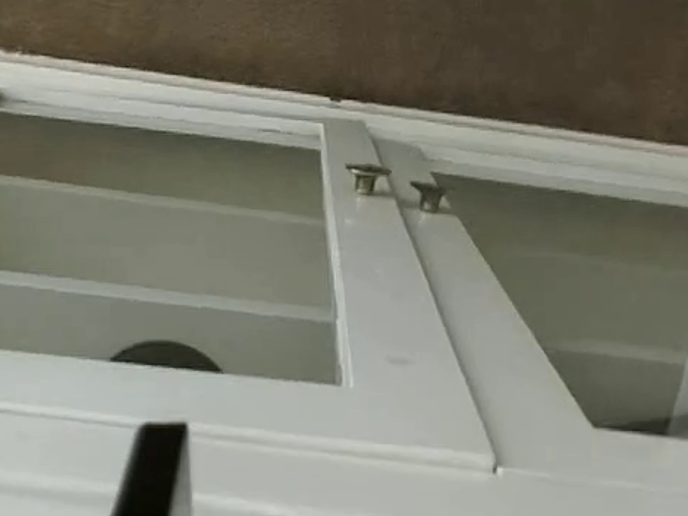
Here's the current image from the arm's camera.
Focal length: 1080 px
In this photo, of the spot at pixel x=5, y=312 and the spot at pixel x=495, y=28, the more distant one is the spot at pixel x=495, y=28.
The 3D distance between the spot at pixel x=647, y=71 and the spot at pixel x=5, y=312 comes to 1.07 meters.
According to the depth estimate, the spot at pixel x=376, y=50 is 1.44 meters from the camera.
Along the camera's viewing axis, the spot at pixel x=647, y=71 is 1.46 meters out.
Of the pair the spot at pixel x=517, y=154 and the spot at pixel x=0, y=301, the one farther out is the spot at pixel x=517, y=154.
